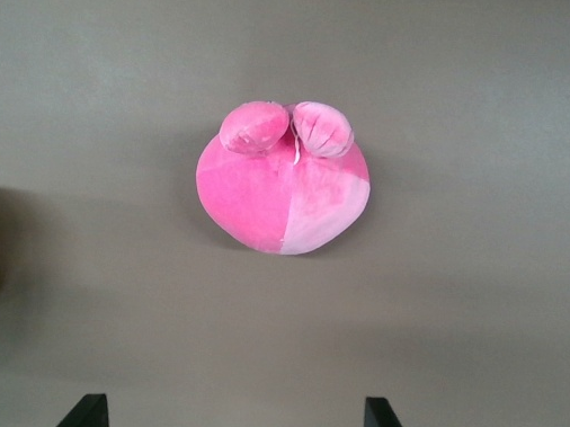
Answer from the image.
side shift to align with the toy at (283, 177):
right by 2.5 centimetres
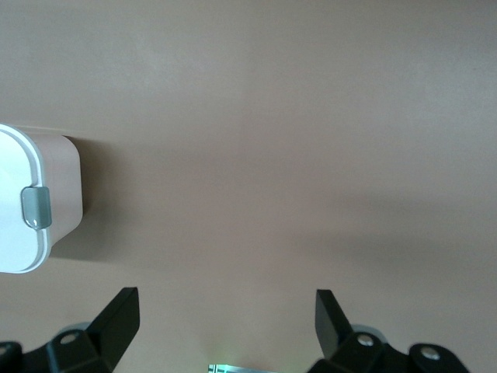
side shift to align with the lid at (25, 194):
left by 31.0 centimetres
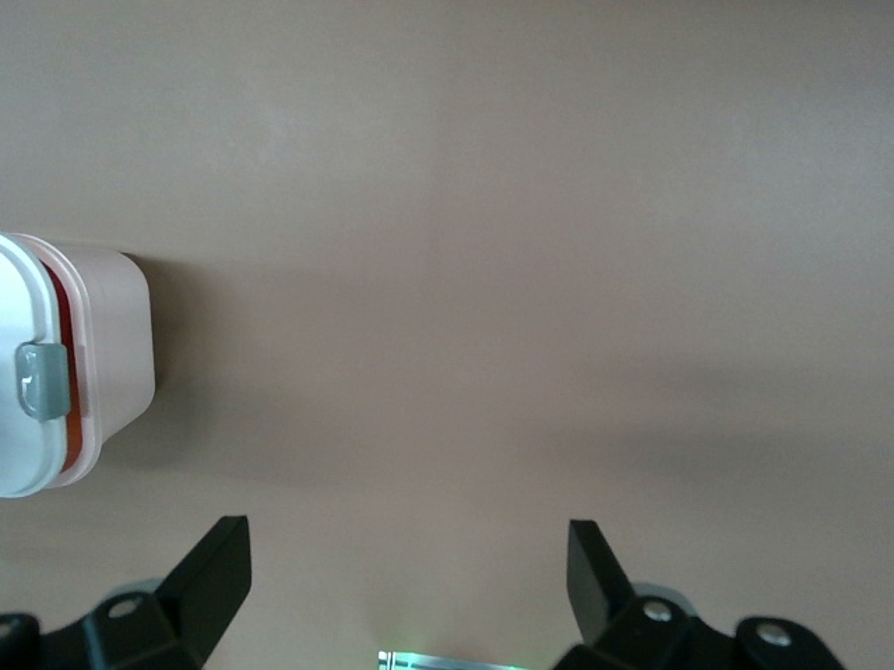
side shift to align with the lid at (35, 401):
left by 33.8 centimetres
